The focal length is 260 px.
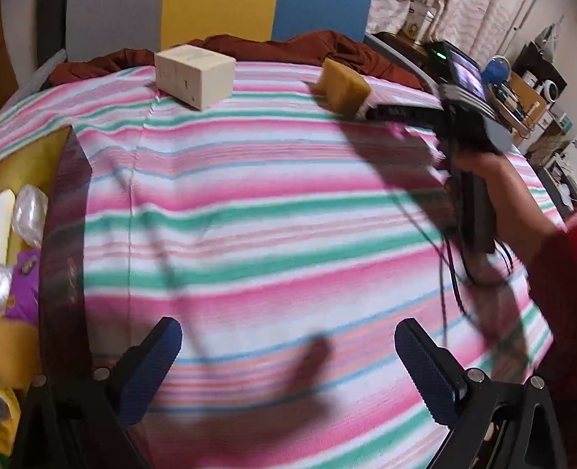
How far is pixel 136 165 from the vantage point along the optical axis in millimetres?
187

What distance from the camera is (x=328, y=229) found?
0.20m

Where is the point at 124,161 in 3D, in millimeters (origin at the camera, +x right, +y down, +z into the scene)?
(-144, -66, 186)

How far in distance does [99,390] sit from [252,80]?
37.0 cm

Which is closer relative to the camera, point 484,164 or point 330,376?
point 330,376

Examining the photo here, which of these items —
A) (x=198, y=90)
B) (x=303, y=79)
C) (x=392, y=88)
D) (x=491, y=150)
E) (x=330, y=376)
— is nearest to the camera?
(x=330, y=376)

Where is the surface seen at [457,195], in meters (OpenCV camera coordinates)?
(0.170, -0.041, 0.216)

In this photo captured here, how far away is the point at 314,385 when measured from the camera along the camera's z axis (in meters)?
0.13

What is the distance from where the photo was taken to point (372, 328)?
15.8 centimetres

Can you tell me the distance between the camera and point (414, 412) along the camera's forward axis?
0.13 metres

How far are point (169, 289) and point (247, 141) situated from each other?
156 mm

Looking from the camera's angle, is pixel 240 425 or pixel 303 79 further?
pixel 303 79

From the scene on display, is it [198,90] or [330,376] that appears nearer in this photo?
[330,376]

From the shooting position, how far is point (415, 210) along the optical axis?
233 millimetres

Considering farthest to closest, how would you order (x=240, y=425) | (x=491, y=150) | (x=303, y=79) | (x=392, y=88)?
(x=392, y=88) > (x=303, y=79) > (x=491, y=150) > (x=240, y=425)

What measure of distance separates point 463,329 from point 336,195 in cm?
16.5

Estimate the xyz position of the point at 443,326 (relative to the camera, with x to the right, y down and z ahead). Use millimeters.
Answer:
(125, 73, 170)

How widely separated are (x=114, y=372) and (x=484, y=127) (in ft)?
0.89

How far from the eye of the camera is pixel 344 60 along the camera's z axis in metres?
0.54

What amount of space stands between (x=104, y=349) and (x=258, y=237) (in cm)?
13.0

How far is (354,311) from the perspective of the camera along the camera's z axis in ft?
0.54

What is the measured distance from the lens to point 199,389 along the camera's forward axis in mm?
119

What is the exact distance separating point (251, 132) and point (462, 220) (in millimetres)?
231
